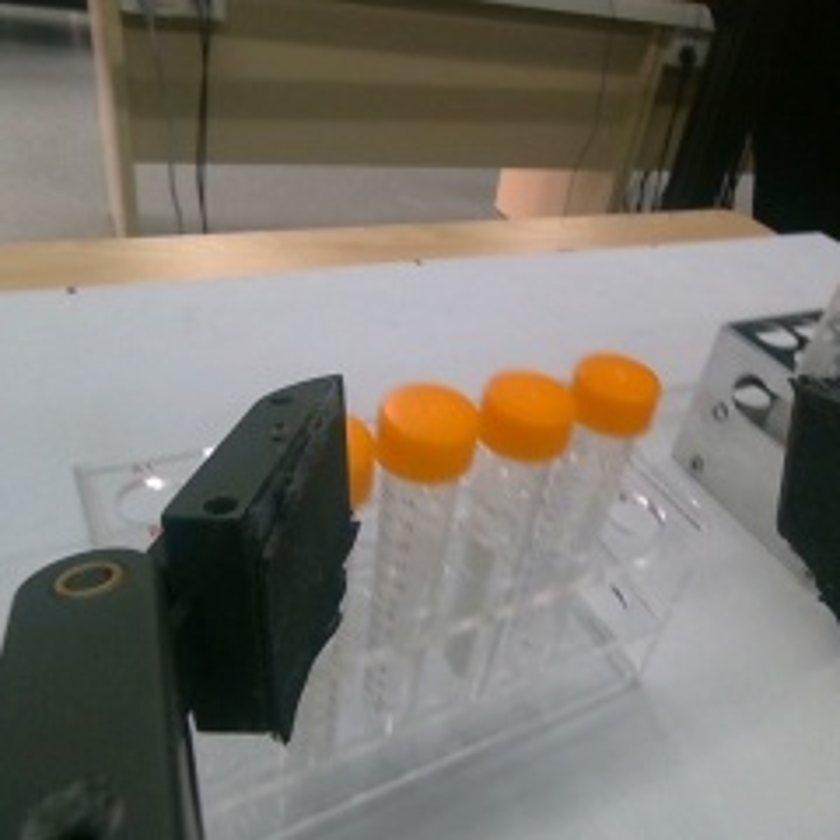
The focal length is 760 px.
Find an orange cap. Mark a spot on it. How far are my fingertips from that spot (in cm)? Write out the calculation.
Where the fingertips would meet: pixel (557, 433), depth: about 11.2 cm
Orange cap: pixel (425, 418), depth: about 15.1 cm
Ahead = object depth - fingertip depth = 15.1 - 11.2 = 3.9 cm
Right of the fingertips: about -2.3 cm
Down from the fingertips: about -0.2 cm
Distance = sqrt(ahead^2 + right^2 + down^2) = sqrt(3.9^2 + (-2.3)^2 + (-0.2)^2) = 4.5 cm
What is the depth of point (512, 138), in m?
1.73
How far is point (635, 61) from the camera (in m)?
1.74
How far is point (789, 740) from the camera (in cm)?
24.9
